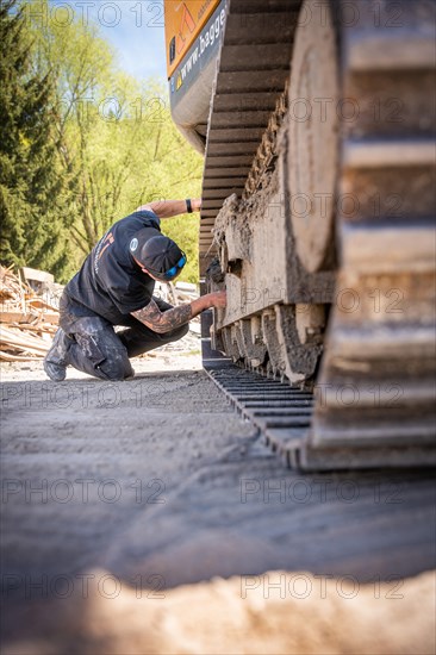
Q1. how far apart the man's work boot at (57, 356) and the man's dark work trousers at (109, 342)
(A) 0.5 m
(B) 1.0 m
A1. A

Q2. Taking depth into account, what's the distance between the man's black cap at (155, 251) and the black t-shirt at (116, 272)?
(A) 0.3 m
(B) 1.0 m
(C) 0.6 m
A2. A

Q3. Is the man's dark work trousers at (109, 342) in excess of 7 m from the lens?
(A) No
(B) Yes
A3. A

Q4. Camera distance of the black t-shirt at (116, 272)?
(A) 2.4 m
(B) 1.3 m
(C) 4.3 m
A4. C

Q5. Camera-to-man's work boot at (57, 356) range?
(A) 2.3 m
(B) 5.0 m
A5. B

